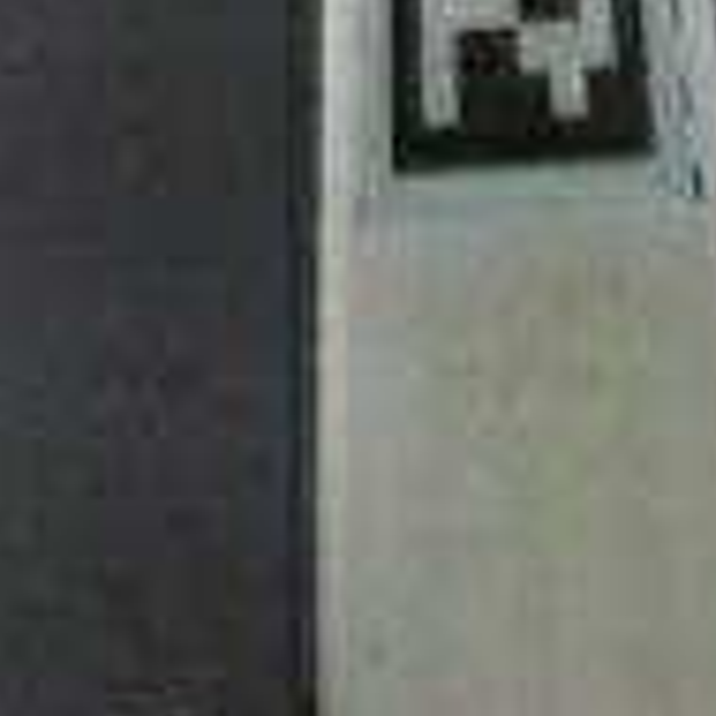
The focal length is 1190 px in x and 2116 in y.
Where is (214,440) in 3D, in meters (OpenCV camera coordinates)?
(-0.036, 0.011, 0.307)

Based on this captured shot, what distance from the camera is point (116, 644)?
364 millimetres

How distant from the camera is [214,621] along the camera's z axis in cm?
35.7

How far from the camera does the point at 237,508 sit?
324mm

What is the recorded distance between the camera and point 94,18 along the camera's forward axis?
0.762ft

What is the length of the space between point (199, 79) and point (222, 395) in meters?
0.068

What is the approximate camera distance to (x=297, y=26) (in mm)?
232

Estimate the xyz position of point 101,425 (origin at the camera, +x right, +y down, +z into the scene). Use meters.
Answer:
(-0.063, 0.009, 0.304)

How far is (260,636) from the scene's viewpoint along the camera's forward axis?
0.362 meters

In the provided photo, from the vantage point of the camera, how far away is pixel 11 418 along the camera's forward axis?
0.997 feet

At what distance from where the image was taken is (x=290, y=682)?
37.6 centimetres

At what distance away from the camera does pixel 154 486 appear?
0.319 meters

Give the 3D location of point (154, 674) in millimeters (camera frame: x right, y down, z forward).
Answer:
(-61, 53, 373)
